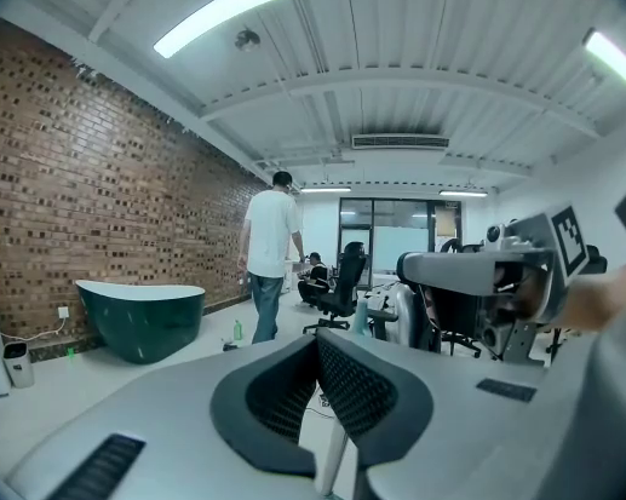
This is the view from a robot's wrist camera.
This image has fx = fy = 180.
The surface at (392, 220) appears at a camera distance of 15 feet.
The camera sees the surface at (306, 202) at a depth of 16 feet.
From the viewpoint of this photo, the surface at (327, 107) is 6 feet away.
The surface at (380, 184) sits 14 feet from the camera.
The camera is separated from the surface at (147, 240) by 5 feet.
